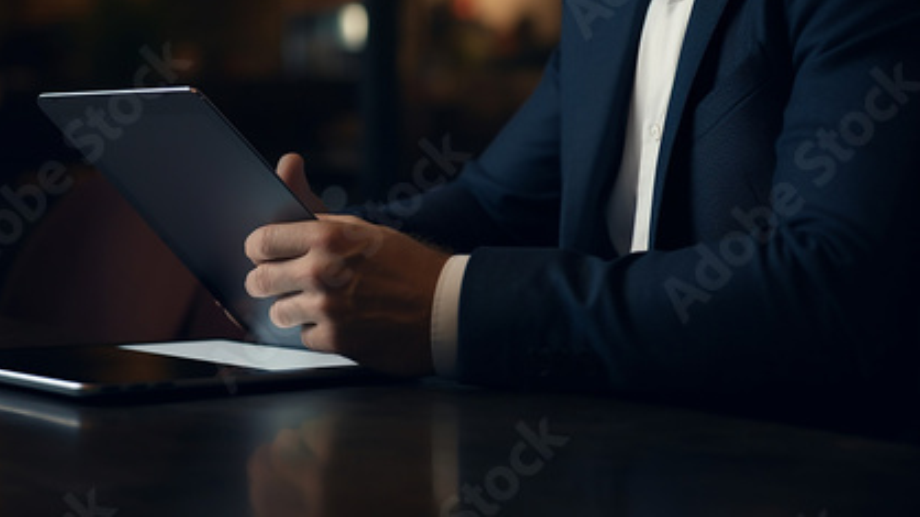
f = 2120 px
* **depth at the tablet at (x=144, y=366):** 1.22 m
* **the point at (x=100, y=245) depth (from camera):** 1.83 m
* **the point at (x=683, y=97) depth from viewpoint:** 1.40 m
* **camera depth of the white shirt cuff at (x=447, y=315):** 1.22 m
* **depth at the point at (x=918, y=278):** 1.26 m
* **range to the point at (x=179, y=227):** 1.33 m
